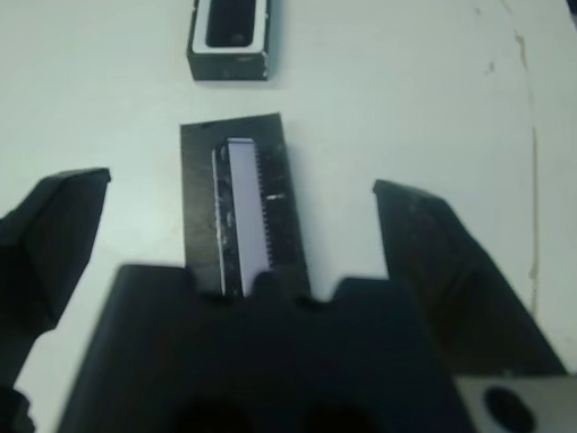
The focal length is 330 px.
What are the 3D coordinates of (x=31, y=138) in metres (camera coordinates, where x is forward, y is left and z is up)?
(0.193, 0.165, 0.050)

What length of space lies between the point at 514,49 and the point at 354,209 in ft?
0.50

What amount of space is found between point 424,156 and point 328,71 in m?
0.08

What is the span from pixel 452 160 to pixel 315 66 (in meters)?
0.10

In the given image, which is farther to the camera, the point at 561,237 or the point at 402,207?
the point at 561,237

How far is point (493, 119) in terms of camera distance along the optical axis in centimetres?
20.8

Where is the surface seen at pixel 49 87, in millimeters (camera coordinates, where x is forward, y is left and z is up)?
(206, 163, 88)

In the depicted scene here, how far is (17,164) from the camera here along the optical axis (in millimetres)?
187

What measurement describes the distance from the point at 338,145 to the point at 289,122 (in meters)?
0.03

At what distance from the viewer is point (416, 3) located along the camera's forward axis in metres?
0.24

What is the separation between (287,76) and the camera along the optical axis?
21.5 cm

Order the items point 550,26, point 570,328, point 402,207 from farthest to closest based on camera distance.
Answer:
point 550,26
point 570,328
point 402,207

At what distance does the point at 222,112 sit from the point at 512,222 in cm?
16.8

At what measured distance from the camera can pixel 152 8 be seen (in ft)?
0.76

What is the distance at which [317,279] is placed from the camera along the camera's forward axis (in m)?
0.17

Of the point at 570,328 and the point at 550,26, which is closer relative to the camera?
the point at 570,328

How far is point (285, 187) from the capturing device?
0.525 feet

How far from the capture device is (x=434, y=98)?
8.36 inches

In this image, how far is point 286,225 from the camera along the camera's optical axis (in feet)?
0.50

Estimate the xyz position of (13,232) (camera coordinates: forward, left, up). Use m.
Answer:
(0.066, 0.060, -0.004)

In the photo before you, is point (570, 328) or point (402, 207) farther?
point (570, 328)

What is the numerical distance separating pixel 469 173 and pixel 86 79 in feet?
0.80

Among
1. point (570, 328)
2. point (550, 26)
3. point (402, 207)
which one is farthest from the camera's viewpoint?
point (550, 26)
